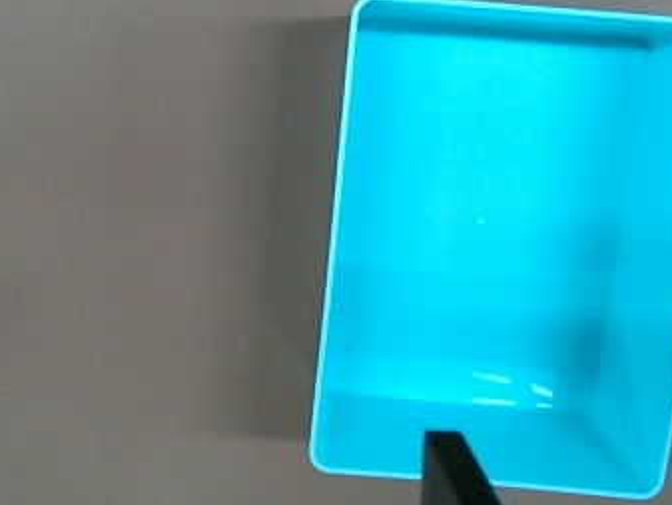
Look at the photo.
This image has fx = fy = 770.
fingertips to the turquoise bin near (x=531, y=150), full move in tool frame pls
Reply in plain English. Relative to the gripper's fingertips, the turquoise bin is positioned 21.3 centimetres right, 2.3 centimetres up and 39.3 centimetres forward.
